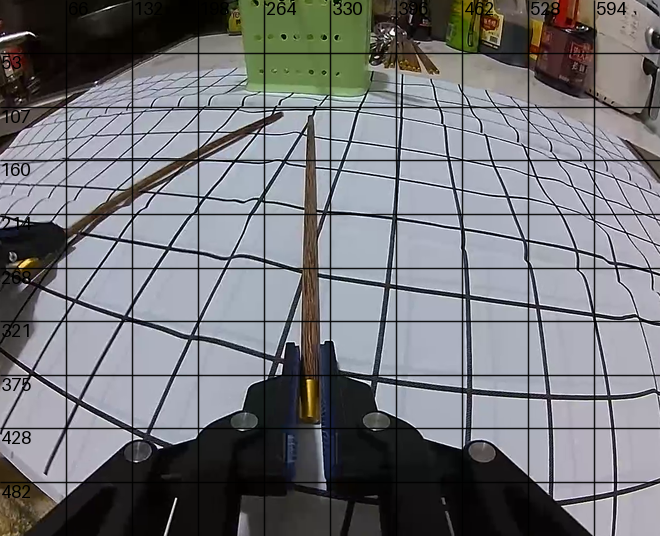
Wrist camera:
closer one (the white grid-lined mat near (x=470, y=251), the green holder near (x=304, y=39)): The white grid-lined mat
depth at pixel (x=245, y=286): 15.9 centimeters
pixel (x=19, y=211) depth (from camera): 20.4 centimeters
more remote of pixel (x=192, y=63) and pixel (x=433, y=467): Pixel (x=192, y=63)
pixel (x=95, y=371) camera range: 12.3 centimeters
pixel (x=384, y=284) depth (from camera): 16.2 centimeters
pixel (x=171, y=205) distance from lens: 20.2 centimeters
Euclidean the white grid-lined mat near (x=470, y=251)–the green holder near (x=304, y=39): 27.9 centimeters
